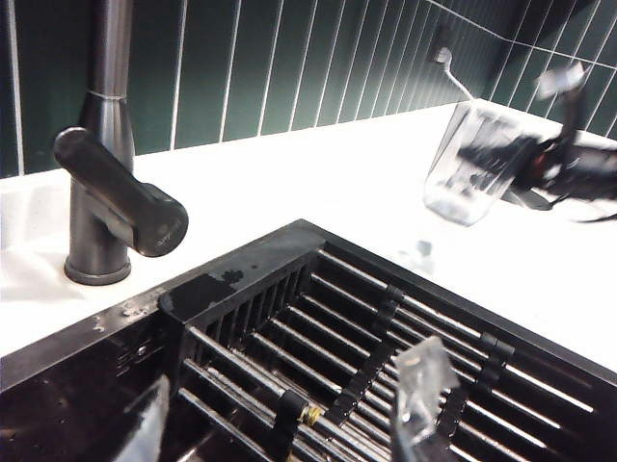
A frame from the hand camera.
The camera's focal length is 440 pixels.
- nearest pick (point (248,149), the white desk at (318,184)): Point (248,149)
- lens-to-sink at (386,337) distance: 0.463 m
- depth of the mug at (469,164): 0.399 m
- depth at point (135,126): 0.421 m
- est. distance the sink at (386,337) to the white desk at (318,184): 0.278 m
- depth at point (430,115): 1.237 m
